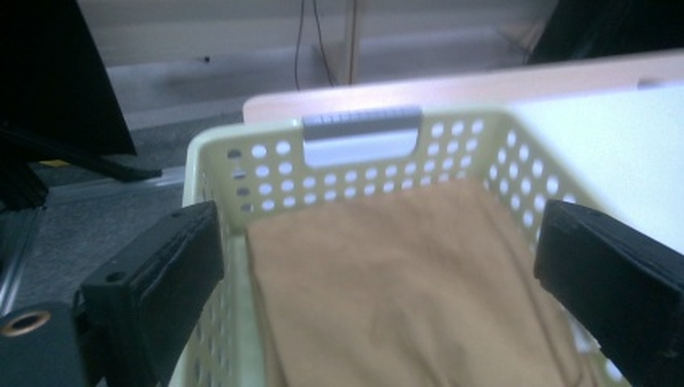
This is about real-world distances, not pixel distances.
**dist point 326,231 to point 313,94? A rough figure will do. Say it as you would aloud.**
twenty-three centimetres

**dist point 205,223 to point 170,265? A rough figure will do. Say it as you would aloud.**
two centimetres

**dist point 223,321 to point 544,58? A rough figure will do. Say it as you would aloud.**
one hundred seventy-nine centimetres

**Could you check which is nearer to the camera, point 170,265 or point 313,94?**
point 170,265

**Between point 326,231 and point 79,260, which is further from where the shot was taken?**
point 79,260

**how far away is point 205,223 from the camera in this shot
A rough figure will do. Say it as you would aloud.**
nine centimetres

